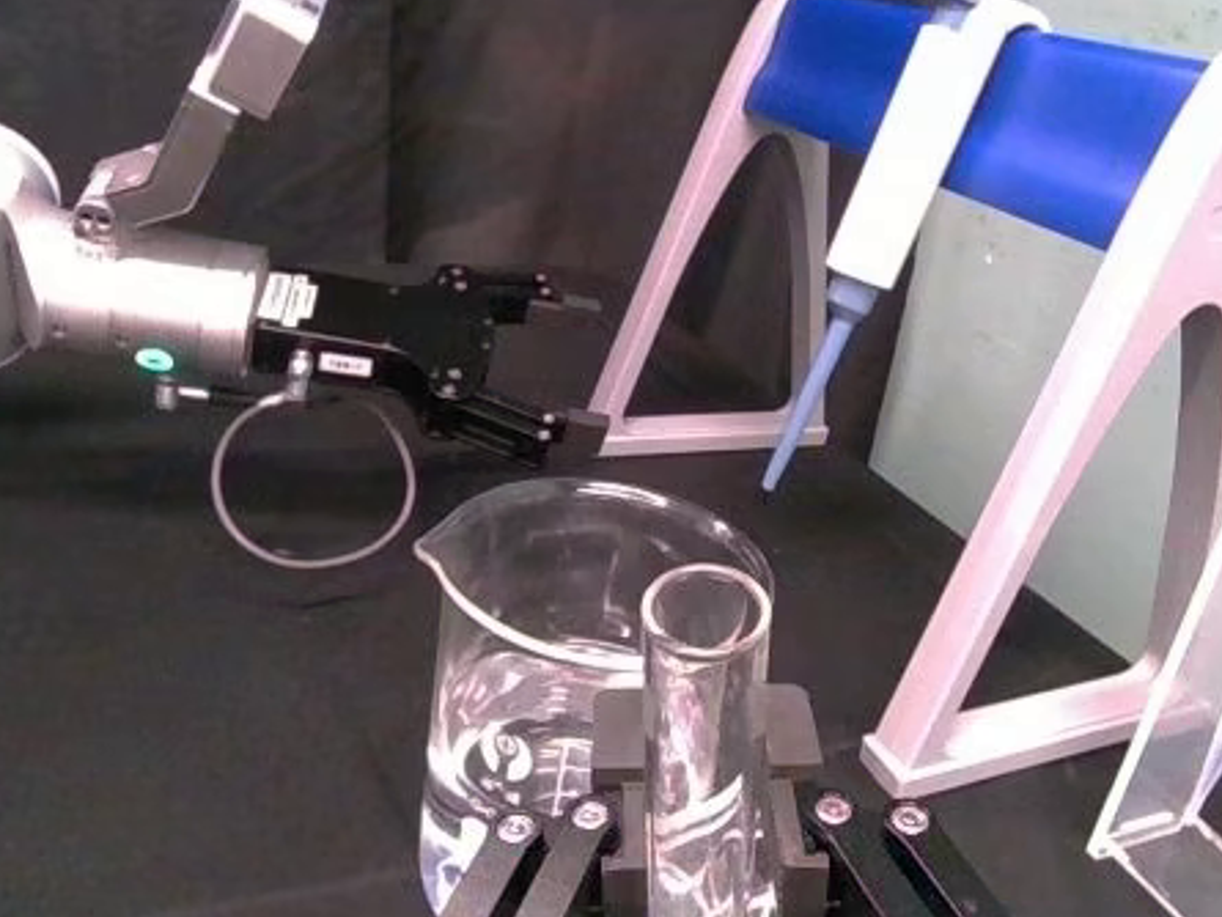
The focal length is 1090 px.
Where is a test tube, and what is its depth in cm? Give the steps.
Pixel: (704, 613)
Endpoints: (646, 752), (764, 752)
Size in the image = 764 − 646 = 118 px
True size ≈ 1.5 cm
Distance from the camera = focal length × true size / size in the image = 1090 × 1.5 / 118 = 13.9 cm
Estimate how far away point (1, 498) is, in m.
0.496
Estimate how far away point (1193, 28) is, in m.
0.775
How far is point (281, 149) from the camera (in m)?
0.828
